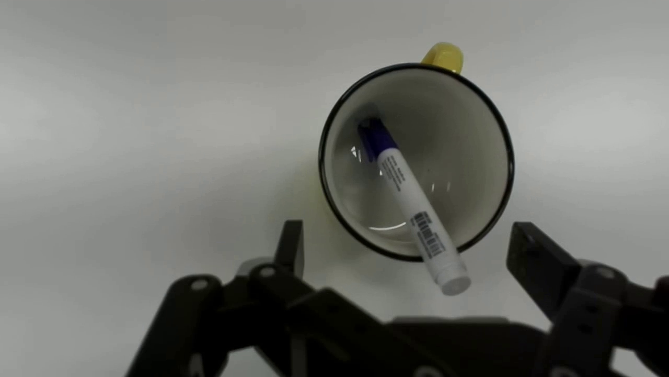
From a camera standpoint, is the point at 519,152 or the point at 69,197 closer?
the point at 69,197

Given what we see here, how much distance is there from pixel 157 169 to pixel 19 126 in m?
0.088

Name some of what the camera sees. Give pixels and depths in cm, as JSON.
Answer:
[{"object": "white marker", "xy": [416, 203], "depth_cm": 18.4}, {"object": "yellow mug", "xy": [462, 131], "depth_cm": 20.8}]

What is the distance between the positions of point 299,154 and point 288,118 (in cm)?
2.6

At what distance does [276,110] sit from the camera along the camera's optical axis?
26.4 centimetres

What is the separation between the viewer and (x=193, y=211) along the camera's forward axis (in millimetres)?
252

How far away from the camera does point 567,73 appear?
0.966ft

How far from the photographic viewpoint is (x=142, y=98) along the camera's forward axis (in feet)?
0.832

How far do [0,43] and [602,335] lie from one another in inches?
13.40

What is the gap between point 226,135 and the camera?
0.259 meters

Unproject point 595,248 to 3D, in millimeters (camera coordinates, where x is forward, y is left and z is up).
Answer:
(286, -193, -44)

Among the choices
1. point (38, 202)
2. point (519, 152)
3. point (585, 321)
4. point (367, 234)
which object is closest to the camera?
point (585, 321)

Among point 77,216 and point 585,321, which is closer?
point 585,321

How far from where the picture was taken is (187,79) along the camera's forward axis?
258mm

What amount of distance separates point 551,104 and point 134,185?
0.303 meters

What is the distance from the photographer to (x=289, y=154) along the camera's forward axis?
0.863ft

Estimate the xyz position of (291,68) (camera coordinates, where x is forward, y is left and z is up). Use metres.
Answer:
(0.268, 0.032, 0.085)

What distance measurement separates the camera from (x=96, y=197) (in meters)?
0.245
